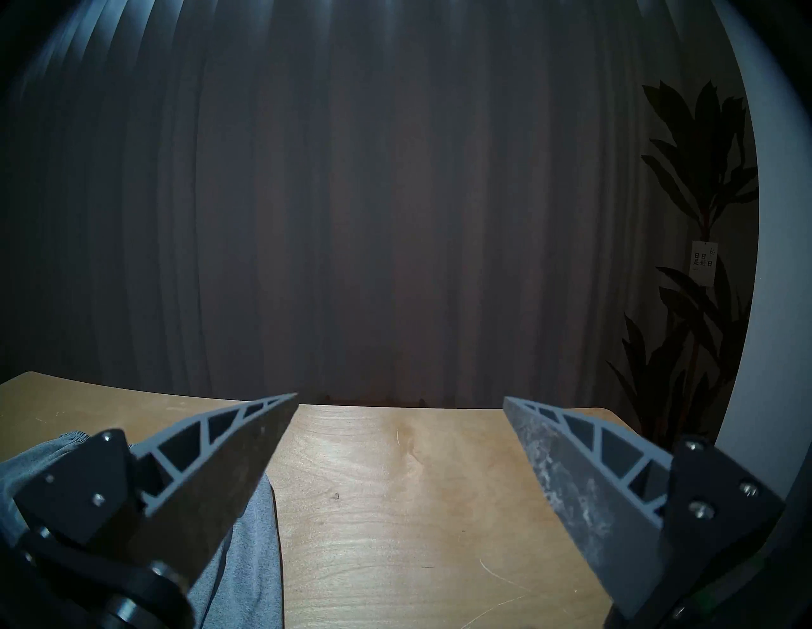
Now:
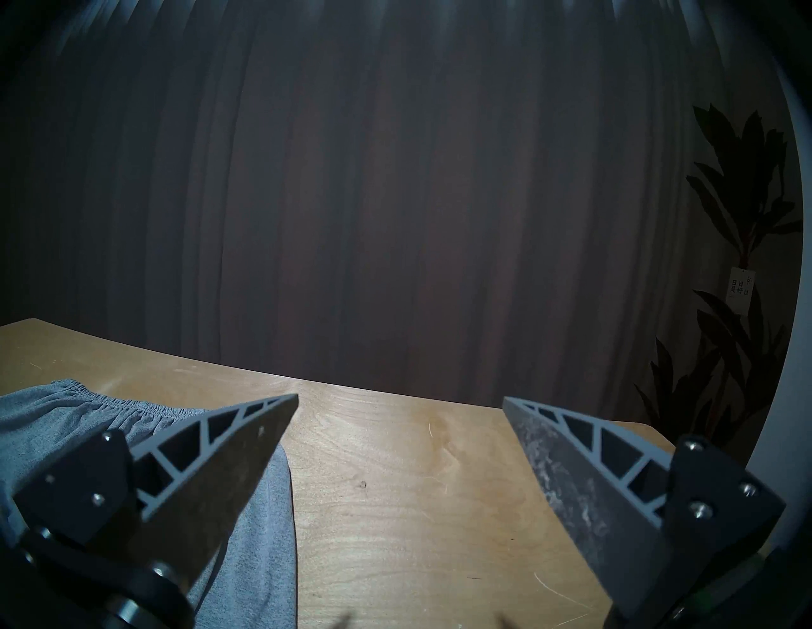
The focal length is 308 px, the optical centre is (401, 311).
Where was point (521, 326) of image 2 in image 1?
[494, 320]
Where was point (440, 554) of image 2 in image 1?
[400, 548]
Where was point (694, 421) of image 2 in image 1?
[670, 393]
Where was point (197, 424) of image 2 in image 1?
on the gripper
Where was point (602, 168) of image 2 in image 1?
[556, 159]
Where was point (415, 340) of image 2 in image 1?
[395, 345]
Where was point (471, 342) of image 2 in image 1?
[448, 340]
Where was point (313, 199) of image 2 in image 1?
[280, 220]
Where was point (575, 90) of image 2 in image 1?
[523, 85]
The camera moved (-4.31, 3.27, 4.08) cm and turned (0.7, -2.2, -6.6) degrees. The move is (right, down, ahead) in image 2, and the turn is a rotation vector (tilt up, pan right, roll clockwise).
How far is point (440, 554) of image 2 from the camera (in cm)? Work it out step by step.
Match in image 1: (400, 548)
Lens distortion: too large to triangulate
Depth ≈ 20.0 cm
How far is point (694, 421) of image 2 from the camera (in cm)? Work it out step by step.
Match in image 1: (670, 393)
Lens distortion: too large to triangulate
Depth ≈ 78.8 cm
